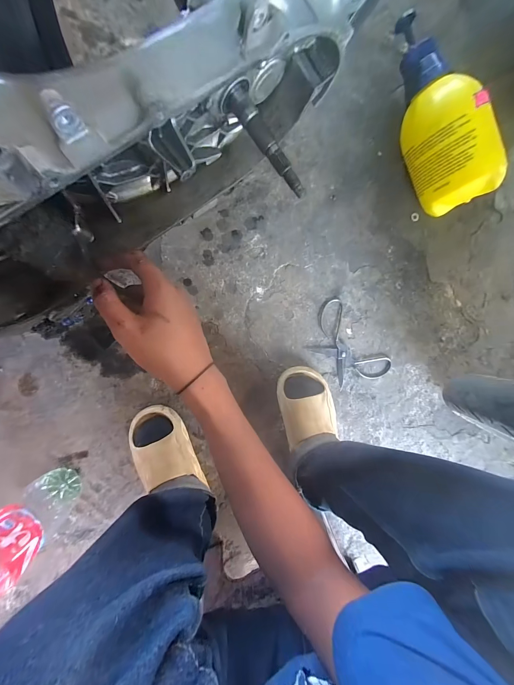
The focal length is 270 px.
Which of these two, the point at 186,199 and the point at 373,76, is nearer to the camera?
the point at 186,199

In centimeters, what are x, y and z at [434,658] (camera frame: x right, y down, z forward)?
(11.2, 20.0, 17.0)

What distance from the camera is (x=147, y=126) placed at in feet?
0.539

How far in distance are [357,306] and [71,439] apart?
25.25 inches

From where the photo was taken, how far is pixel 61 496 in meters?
0.525

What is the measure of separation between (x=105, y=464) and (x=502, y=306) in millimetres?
928

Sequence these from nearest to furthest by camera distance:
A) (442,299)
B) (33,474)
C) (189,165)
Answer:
(189,165), (33,474), (442,299)

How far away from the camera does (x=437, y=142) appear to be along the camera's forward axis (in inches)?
17.80

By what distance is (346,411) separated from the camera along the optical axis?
59.1 cm

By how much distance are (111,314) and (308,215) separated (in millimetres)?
453

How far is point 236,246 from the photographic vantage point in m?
0.532

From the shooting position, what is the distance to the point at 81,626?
5.82 inches

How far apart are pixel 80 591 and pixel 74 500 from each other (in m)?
0.465

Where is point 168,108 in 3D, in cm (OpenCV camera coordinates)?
(-5.5, -14.4, 16.5)

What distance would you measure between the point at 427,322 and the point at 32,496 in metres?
0.873

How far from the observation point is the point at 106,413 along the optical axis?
533 millimetres

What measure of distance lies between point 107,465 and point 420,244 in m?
0.799

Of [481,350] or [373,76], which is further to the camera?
[481,350]

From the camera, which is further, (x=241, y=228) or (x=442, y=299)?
(x=442, y=299)

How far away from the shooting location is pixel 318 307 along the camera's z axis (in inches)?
22.29

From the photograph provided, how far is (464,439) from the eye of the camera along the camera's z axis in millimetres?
639

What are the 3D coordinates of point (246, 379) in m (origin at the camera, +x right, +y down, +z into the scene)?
(-0.022, 0.078, 0.567)

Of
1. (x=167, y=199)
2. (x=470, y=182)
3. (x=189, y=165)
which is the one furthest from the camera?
(x=470, y=182)
